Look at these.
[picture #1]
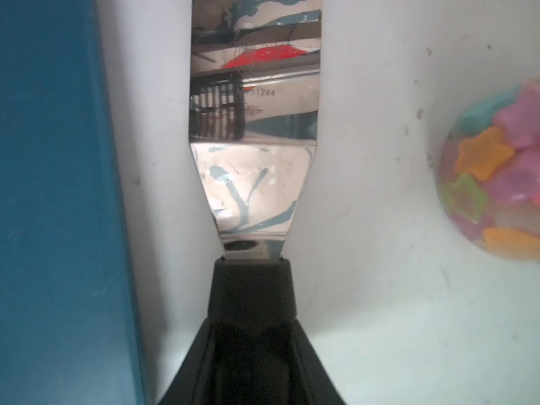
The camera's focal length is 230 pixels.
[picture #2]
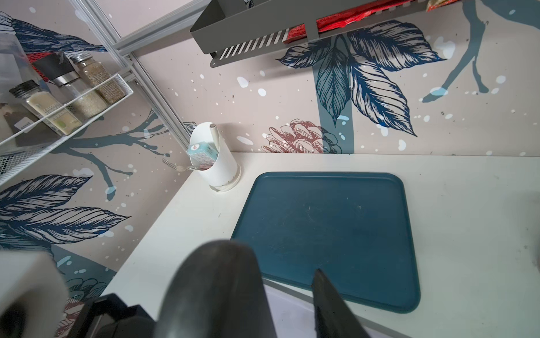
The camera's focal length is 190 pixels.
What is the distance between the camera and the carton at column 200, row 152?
55.7 cm

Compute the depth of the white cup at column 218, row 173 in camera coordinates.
57.2 cm

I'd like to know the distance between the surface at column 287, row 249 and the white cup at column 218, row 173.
28.2 cm

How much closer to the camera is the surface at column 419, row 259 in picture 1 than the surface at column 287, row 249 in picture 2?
30.5 cm

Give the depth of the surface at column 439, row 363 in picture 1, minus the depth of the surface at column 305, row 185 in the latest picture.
-40.4 cm

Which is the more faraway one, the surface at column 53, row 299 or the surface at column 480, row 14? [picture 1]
the surface at column 480, row 14

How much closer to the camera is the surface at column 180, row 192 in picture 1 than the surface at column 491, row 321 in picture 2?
17.1 cm

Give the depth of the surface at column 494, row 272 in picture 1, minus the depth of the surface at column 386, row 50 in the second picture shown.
-26.0 cm

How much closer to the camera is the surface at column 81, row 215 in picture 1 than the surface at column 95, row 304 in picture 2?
2.1 cm

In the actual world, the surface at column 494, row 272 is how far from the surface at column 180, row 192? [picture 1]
16.6 cm

